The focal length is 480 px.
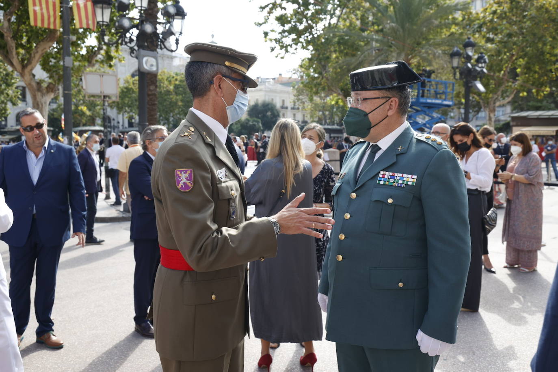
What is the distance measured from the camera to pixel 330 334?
233 cm

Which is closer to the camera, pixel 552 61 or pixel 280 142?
pixel 280 142

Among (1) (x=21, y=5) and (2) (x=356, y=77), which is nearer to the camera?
(2) (x=356, y=77)

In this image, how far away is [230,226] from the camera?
85.4 inches

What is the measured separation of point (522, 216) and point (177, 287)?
6008 mm

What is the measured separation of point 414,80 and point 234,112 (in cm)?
91

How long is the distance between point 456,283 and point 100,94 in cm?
1297

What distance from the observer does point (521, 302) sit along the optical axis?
5441mm

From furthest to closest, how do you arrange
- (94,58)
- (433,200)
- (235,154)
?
(94,58), (235,154), (433,200)

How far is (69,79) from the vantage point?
1065 cm

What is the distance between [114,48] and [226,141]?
54.1ft

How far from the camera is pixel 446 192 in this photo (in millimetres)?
2119

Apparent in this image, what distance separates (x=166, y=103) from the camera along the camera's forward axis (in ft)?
186

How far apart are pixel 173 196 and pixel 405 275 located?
1095 mm

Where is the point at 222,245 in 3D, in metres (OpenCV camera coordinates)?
(-0.23, 0.24, 1.95)

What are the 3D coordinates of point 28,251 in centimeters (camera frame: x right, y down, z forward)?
(-221, 58, 423)

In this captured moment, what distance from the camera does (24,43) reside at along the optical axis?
16344mm

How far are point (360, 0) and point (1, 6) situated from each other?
16080mm

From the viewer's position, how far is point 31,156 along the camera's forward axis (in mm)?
4301

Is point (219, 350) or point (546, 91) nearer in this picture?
point (219, 350)

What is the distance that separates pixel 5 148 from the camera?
426 cm

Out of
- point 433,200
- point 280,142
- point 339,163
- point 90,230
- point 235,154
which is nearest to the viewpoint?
point 433,200

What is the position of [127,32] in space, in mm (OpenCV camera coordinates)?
(-3288, -3332, 10383)
